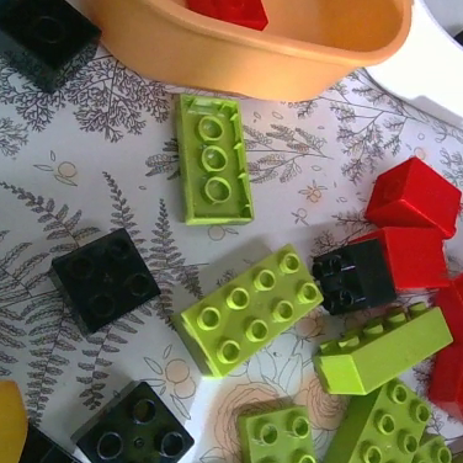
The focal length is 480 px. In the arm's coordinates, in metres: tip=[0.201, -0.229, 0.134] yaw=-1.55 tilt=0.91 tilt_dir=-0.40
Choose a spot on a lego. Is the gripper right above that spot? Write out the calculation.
Lego: at (105, 280)
Spot straight below the gripper: (134, 401)
Gap right in the picture ≈ -0.015 m
Gap up in the picture ≈ 0.043 m
Picture right, in the arm's axes = (cos(yaw), sin(yaw)) = (cos(-1.55), sin(-1.55)) = (0.021, -1.000)
Picture up, in the arm's axes = (-sin(yaw), cos(yaw)) = (1.000, 0.021)
Move = gap right × picture right + gap up × picture up = -0.015 × (0.021, -1.000) + 0.043 × (1.000, 0.021) = (0.043, 0.016) m
Goal = tip + move = (0.201, -0.229) + (0.043, 0.016) = (0.244, -0.213) m
Length of the move = √(0.043² + 0.016²) = 0.046 m
Lined up (within 0.02 m)? 0.046 ≥ 0.02, so no
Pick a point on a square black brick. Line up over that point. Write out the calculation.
Square black brick: at (134, 440)
Spot straight below the gripper: (134, 401)
Gap right in the picture ≈ 0.001 m
Gap up in the picture ≈ -0.013 m
Picture right, in the arm's axes = (cos(yaw), sin(yaw)) = (cos(-1.55), sin(-1.55)) = (0.021, -1.000)
Picture up, in the arm's axes = (-sin(yaw), cos(yaw)) = (1.000, 0.021)
Move = gap right × picture right + gap up × picture up = 0.001 × (0.021, -1.000) + (-0.013) × (1.000, 0.021) = (-0.013, -0.001) m
Goal = tip + move = (0.201, -0.229) + (-0.013, -0.001) = (0.188, -0.230) m
Length of the move = √((-0.013)² + (-0.001)²) = 0.013 m
Lined up before moving (within 0.02 m)? 0.013 < 0.02, so yes
